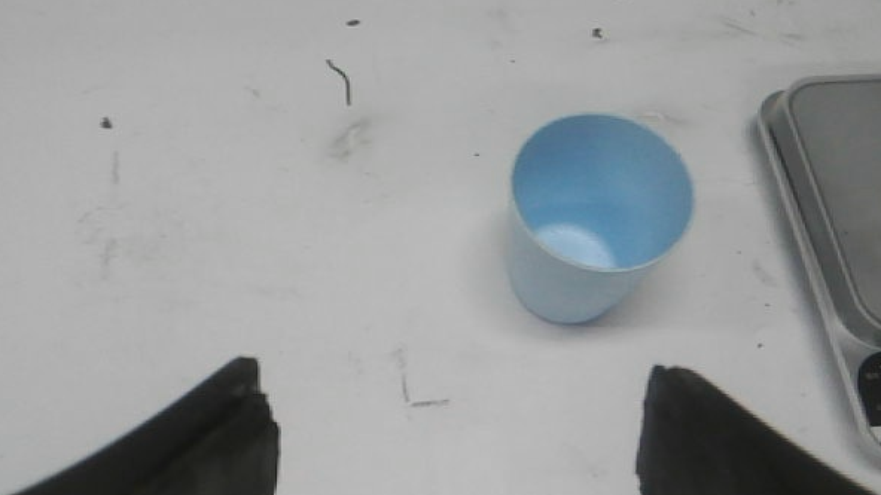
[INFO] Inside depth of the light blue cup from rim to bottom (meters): 0.076
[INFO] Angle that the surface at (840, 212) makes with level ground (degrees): 4
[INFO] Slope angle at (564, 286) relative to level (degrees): 82
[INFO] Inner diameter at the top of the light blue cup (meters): 0.073
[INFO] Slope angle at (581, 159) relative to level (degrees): 81
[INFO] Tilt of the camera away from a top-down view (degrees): 28
